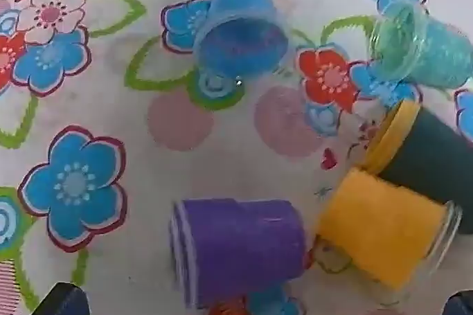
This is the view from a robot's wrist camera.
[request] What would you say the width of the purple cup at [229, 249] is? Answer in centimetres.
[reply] 5.6
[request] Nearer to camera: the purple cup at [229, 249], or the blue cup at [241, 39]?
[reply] purple cup
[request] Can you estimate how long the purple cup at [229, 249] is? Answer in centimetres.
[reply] 8.0
